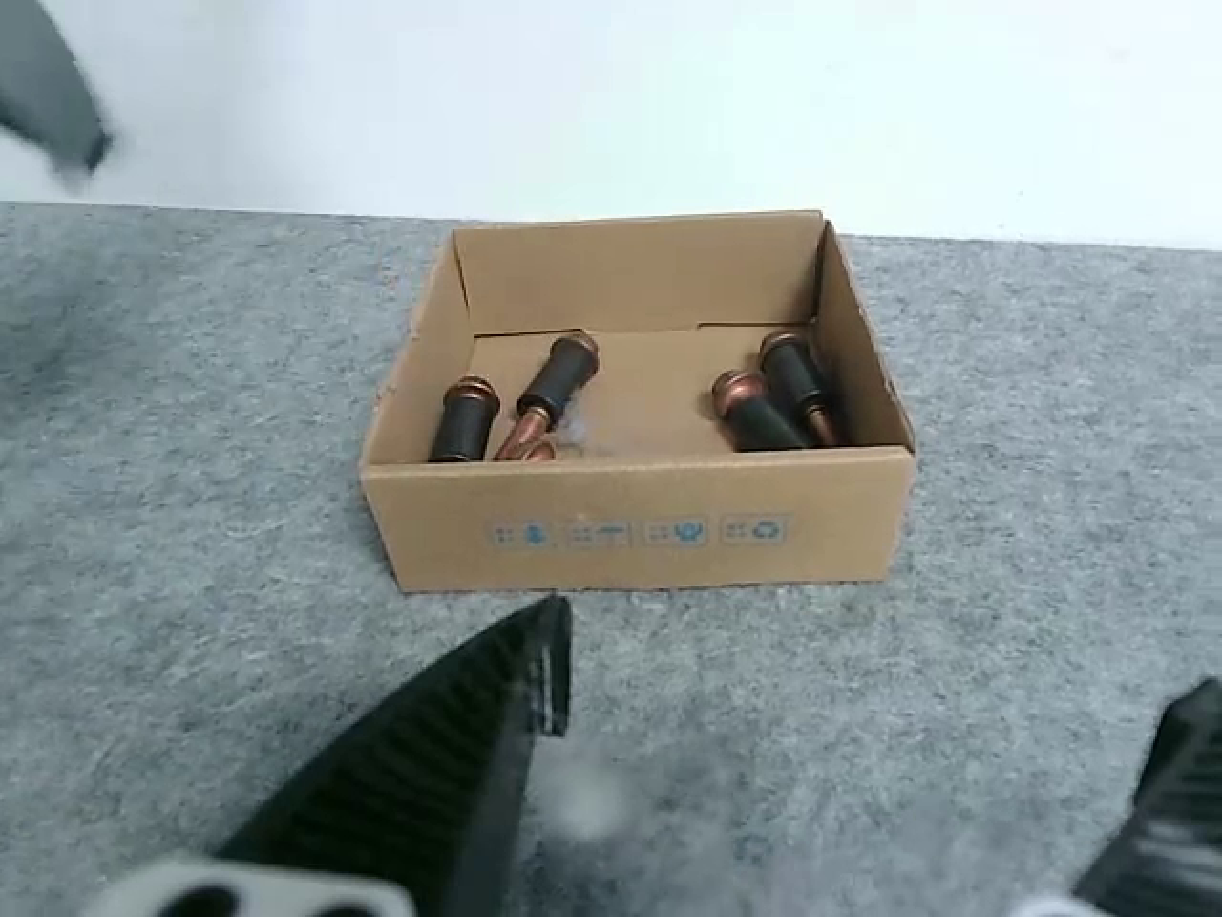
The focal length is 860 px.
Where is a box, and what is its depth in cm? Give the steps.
Pixel: (659, 505)
Opposite edges: (374, 412), (895, 393)
Apparent span = √((895 - 374)² + (412 - 393)²) = 521 px
True span ≈ 15.6 cm
Distance from the camera = focal length × true span / apparent span = 860 × 15.6 / 521 = 25.8 cm
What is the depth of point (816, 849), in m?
0.204
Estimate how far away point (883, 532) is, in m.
0.250
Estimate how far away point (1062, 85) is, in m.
0.383
